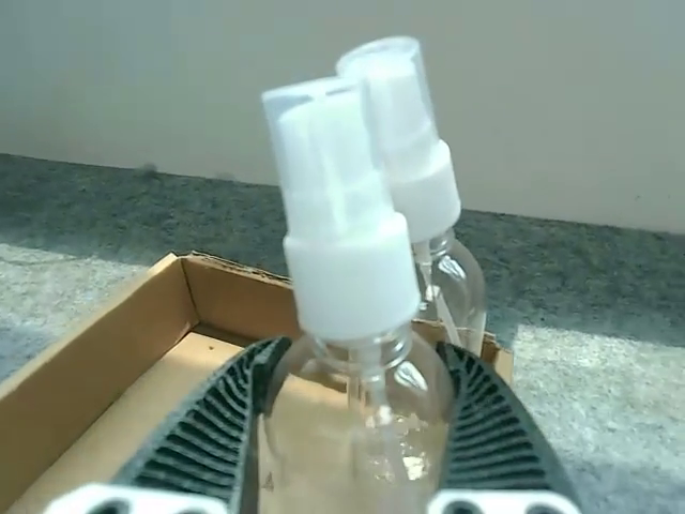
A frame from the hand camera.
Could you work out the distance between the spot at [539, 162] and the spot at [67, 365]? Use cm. 27.8
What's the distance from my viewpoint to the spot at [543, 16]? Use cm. 26.6
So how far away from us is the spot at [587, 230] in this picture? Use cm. 31.7
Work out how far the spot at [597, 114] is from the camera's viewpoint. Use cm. 28.7
